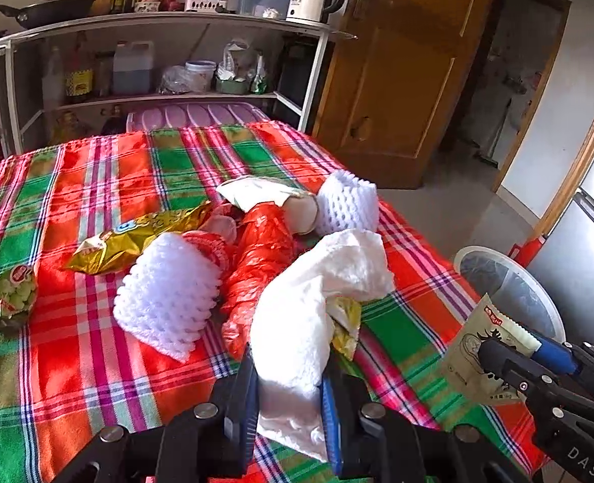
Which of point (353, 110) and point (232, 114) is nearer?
point (232, 114)

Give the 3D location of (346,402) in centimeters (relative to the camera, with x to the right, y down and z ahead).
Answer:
(1.4, 4.4, 7.6)

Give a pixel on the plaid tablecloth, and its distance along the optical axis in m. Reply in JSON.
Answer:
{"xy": [57, 372], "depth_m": 0.139}

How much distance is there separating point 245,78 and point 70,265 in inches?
46.33

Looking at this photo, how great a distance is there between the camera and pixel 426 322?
24.3 centimetres

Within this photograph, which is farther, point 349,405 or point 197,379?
point 197,379

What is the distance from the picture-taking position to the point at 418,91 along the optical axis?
1.289 meters

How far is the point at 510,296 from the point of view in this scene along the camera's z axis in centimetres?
46.8

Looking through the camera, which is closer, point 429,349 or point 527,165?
point 429,349

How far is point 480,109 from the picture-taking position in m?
2.757

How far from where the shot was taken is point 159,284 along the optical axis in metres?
0.162

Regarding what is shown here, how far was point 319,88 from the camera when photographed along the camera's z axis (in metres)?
1.167

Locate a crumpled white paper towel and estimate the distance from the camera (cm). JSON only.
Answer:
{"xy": [310, 306], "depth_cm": 9.6}

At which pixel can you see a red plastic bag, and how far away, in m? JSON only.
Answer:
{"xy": [260, 266], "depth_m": 0.180}

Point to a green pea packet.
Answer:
(7, 296)

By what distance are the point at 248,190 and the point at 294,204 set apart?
0.157 feet

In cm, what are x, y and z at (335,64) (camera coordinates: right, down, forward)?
(15.3, -69.9, 107.3)

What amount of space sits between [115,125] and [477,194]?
2.354 metres

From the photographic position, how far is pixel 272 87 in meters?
1.257

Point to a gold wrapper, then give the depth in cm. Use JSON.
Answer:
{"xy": [133, 240], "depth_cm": 20.3}

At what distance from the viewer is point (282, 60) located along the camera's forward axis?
1.213 meters

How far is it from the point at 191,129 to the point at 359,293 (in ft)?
1.370
